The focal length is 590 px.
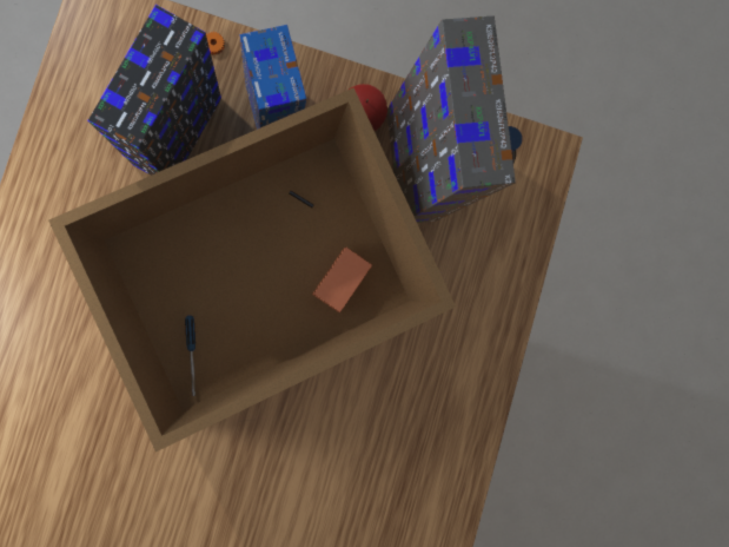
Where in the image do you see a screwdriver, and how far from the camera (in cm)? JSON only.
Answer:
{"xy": [191, 346], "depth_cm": 83.6}

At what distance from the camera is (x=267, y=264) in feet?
2.860

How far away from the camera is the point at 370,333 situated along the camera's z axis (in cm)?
74.6

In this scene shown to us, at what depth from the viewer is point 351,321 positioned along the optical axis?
888 mm

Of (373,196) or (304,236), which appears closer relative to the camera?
(373,196)

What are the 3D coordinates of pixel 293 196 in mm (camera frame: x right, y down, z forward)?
(-107, -116, 878)

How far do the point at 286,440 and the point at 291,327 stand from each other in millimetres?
167

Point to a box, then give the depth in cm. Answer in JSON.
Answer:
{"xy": [159, 94], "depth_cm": 64.5}

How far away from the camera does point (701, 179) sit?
78.18 inches

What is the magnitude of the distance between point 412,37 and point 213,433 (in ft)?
4.739

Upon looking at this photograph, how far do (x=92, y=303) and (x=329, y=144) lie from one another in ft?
1.365

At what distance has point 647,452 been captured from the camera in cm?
191.4

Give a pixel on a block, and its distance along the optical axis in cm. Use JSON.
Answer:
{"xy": [342, 279], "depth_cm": 85.5}

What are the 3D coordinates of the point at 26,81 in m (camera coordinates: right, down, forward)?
(-0.991, -0.561, 1.663)

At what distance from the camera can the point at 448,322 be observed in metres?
0.914

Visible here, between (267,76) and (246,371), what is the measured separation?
0.416 m

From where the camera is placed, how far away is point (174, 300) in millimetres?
848

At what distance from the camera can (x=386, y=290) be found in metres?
0.898
